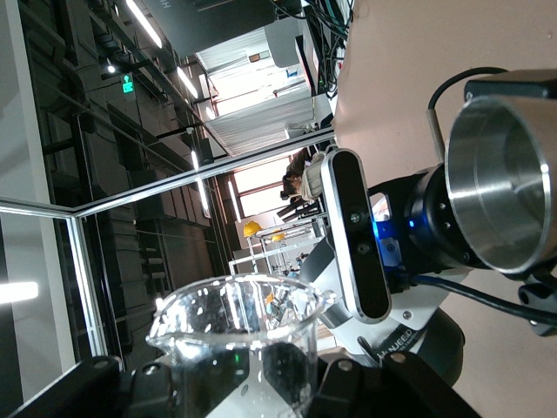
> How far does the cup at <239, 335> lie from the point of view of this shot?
Estimated at 4.0 inches.
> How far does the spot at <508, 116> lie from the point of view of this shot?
Estimated at 6.4 inches.
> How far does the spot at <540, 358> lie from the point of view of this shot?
Estimated at 15.4 inches.
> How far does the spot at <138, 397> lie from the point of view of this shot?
Estimated at 3.6 inches.
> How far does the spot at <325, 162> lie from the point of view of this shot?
Estimated at 7.6 inches.
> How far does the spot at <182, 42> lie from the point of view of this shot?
Estimated at 38.4 inches.
